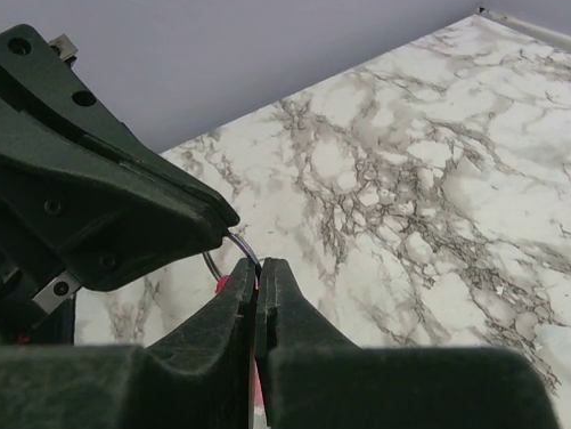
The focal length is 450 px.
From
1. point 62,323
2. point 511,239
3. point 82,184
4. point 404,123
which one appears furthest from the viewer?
point 404,123

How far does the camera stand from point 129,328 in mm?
470

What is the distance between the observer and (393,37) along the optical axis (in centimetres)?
76.8

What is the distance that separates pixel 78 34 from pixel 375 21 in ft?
1.516

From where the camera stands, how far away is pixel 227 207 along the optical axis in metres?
0.139

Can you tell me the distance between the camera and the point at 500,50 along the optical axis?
2.096ft

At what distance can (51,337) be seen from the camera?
475 mm

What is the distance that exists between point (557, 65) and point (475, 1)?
0.272 metres

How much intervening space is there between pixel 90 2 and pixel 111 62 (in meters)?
0.082

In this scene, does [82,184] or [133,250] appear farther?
[133,250]

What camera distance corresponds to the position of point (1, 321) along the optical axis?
1.524ft

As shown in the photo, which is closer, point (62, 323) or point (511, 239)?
point (511, 239)

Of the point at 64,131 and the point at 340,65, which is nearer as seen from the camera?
the point at 64,131

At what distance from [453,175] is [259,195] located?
22.9 centimetres

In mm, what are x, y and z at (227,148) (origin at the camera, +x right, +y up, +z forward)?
(-86, 97, 661)

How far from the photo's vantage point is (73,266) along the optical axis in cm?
17.4

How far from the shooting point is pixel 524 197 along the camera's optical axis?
441 millimetres

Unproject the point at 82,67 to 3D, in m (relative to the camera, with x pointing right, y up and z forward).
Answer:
(-0.294, 0.212, 0.641)

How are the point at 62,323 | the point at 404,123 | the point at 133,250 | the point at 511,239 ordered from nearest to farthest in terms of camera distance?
the point at 133,250, the point at 511,239, the point at 62,323, the point at 404,123

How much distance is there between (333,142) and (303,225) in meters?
0.149

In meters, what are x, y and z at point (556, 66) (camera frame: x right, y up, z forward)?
(0.351, 0.191, 0.576)

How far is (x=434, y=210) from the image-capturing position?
463 millimetres

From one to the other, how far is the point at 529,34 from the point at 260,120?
0.418 metres
